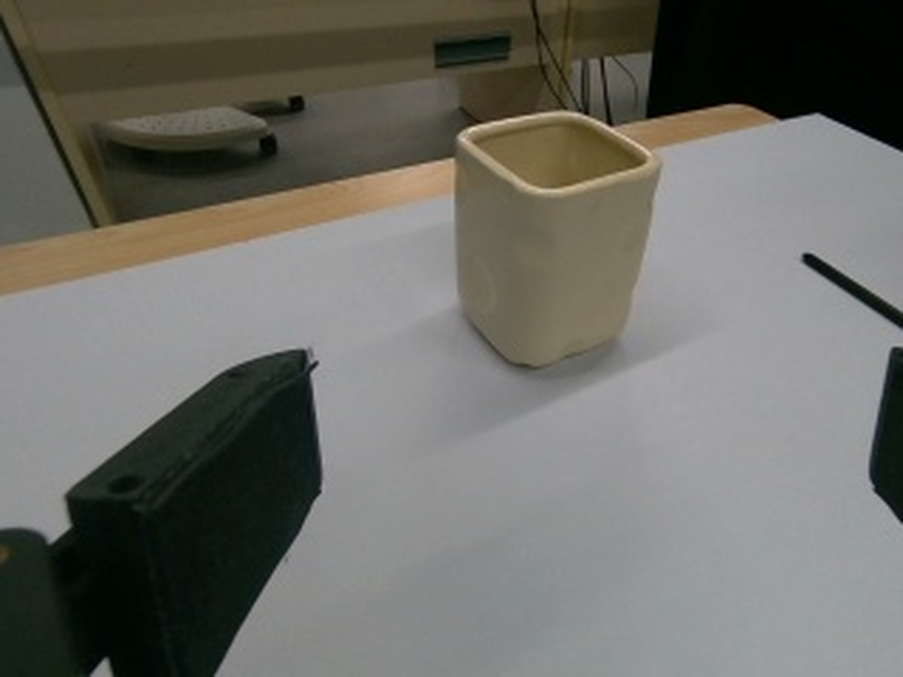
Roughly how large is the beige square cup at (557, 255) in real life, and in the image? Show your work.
Physical span ≈ 13.1 cm
Edge pixels: (557, 114), (557, 359)
Span in the image = 359 − 114 = 245 px
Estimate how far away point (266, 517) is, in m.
0.08
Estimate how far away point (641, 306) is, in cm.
38.2
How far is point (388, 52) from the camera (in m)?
1.43
